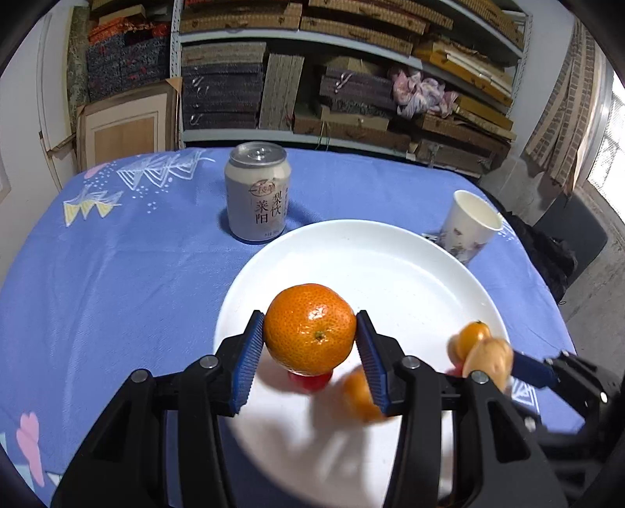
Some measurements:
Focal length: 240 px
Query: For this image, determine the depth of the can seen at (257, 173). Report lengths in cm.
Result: 19.6
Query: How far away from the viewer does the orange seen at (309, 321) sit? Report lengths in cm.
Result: 10.0
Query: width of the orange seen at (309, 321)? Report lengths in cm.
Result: 4.2
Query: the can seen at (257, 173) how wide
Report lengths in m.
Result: 0.058
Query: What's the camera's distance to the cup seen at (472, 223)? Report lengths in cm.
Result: 20.9
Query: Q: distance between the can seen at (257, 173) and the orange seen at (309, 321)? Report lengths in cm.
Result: 14.5
